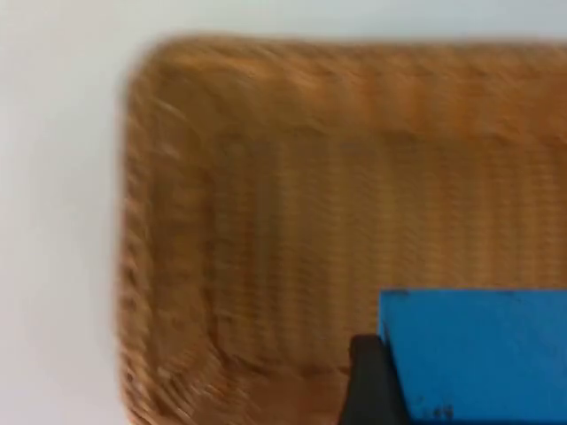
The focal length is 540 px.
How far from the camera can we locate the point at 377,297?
290mm

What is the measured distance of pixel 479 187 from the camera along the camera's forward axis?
0.30 m

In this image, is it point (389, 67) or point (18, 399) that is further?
point (18, 399)

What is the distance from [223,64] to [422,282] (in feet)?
0.49

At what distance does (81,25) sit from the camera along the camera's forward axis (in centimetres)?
34.2

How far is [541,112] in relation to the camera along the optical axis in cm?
28.3

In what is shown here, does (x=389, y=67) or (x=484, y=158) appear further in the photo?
(x=484, y=158)

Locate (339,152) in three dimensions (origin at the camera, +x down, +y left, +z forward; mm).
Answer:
(-39, -30, 304)

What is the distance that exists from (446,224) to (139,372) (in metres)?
0.17

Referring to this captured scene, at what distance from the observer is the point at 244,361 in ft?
0.94

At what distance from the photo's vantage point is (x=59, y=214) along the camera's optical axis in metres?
0.32

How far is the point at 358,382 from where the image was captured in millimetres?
94

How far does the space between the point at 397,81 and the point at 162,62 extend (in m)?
0.11

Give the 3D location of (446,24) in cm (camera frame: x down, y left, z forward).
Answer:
(-11.9, -9.6, 32.8)

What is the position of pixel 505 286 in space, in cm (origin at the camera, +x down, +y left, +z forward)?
(3.4, -11.5, 28.7)

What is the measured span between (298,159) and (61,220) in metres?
0.14

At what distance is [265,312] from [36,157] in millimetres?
168

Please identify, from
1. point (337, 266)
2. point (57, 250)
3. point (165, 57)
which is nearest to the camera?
point (165, 57)

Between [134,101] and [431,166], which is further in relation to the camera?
[431,166]

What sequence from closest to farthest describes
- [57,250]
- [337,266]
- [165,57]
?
1. [165,57]
2. [337,266]
3. [57,250]

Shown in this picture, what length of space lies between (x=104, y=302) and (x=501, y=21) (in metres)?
0.28

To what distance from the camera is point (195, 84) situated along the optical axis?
27.0 centimetres

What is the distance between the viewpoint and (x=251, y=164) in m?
0.30
